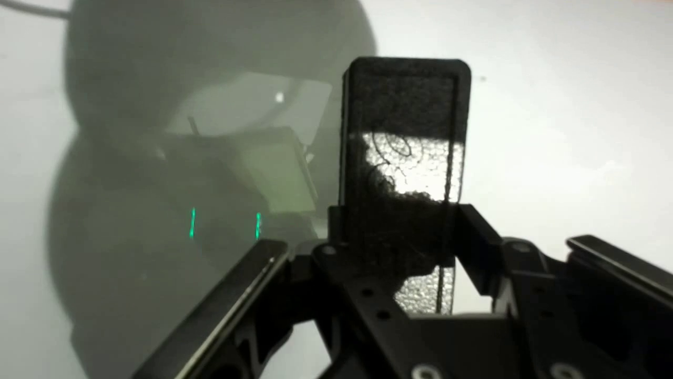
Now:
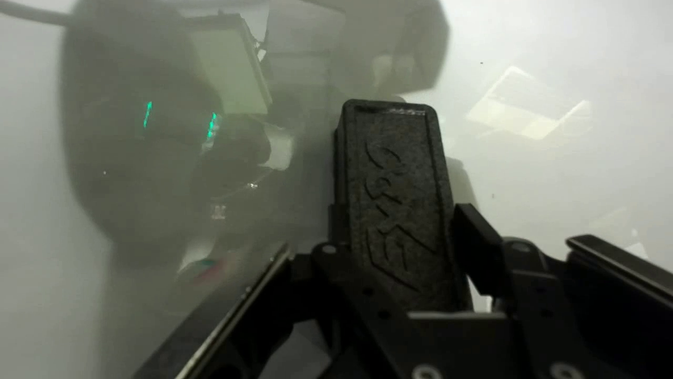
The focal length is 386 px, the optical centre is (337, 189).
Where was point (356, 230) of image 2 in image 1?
moved
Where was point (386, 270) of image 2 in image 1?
moved
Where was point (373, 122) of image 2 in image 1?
moved
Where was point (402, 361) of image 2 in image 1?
on the gripper
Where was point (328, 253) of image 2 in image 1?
on the gripper
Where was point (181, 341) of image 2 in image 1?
on the gripper
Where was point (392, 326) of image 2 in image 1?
on the gripper
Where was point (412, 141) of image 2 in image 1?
moved
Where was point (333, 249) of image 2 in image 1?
on the gripper
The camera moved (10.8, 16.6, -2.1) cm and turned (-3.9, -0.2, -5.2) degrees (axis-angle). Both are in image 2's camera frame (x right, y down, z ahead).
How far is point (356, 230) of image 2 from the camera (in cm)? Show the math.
Match in image 1: it moved, so can't triangulate
Depth ≈ 15.4 cm
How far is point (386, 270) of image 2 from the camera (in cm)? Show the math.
Match in image 1: it moved, so can't triangulate
Depth ≈ 14.8 cm
